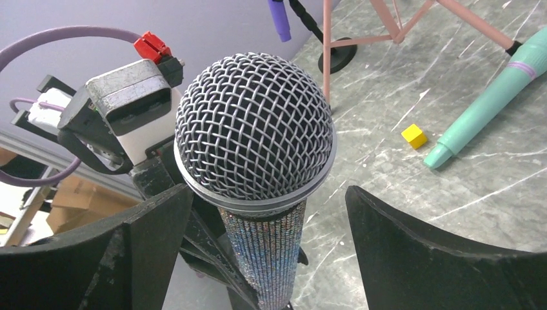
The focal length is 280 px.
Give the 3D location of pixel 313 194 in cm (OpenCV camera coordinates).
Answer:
(7.0, 8.1, 55.3)

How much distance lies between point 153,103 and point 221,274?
13.3 cm

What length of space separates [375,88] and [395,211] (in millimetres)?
532

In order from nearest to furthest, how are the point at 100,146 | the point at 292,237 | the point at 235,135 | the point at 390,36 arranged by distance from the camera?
the point at 235,135
the point at 292,237
the point at 100,146
the point at 390,36

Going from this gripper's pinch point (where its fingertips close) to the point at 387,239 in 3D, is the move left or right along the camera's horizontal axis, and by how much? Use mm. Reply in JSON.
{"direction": "right", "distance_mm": 41}

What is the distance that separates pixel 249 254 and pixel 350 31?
0.75 m

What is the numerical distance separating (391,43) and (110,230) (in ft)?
2.20

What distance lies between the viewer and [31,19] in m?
0.65

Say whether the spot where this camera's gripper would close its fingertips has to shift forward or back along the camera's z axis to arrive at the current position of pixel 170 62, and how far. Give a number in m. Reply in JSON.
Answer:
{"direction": "forward", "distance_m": 0.031}

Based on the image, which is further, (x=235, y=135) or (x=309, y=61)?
(x=309, y=61)

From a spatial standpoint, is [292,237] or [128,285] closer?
[128,285]

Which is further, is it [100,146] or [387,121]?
[387,121]

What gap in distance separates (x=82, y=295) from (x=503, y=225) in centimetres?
40.9

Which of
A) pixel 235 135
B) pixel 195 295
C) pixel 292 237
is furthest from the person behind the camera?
pixel 195 295

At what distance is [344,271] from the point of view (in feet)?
1.42

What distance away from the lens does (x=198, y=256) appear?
0.21 metres

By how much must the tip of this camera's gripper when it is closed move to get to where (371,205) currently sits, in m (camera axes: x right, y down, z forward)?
(0.041, 0.001, -0.042)

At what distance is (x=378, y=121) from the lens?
1.748ft

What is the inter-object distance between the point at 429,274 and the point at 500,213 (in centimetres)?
35.8

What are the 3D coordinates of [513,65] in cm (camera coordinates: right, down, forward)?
(31.4, -11.8, 37.1)

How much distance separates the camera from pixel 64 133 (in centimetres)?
22.3

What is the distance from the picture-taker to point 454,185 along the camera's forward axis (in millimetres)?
385

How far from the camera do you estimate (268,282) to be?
16.1cm

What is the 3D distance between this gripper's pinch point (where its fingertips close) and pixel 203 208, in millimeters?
97

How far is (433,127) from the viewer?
0.45 metres

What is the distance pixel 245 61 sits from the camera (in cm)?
8.2

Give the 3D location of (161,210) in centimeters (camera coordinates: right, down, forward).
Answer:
(-4.5, 2.2, 10.8)
